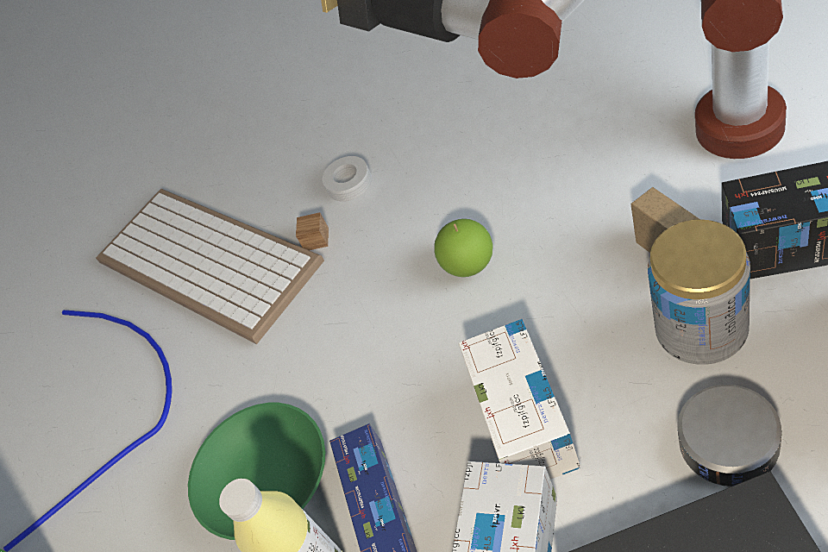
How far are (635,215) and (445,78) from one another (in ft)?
1.32

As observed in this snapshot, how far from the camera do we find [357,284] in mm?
1026

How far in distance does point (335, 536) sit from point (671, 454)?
32.1cm

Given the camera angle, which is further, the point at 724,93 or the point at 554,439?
the point at 724,93

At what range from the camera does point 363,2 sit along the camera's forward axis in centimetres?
84.7

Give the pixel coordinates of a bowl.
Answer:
(258, 456)

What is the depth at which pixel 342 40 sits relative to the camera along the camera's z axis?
132.1cm

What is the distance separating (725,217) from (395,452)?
1.326 feet

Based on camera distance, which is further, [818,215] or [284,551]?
[818,215]

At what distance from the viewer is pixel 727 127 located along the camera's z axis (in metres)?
0.96

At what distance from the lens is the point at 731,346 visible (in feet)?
2.69

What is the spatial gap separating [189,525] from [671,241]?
0.55 metres

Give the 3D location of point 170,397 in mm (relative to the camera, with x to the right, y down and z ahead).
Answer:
(-274, 136, 997)

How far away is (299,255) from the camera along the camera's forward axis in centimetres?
105.6

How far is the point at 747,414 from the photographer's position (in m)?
0.77

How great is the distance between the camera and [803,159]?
0.95 metres

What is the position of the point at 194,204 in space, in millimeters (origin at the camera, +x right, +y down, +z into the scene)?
(-289, -94, 1170)
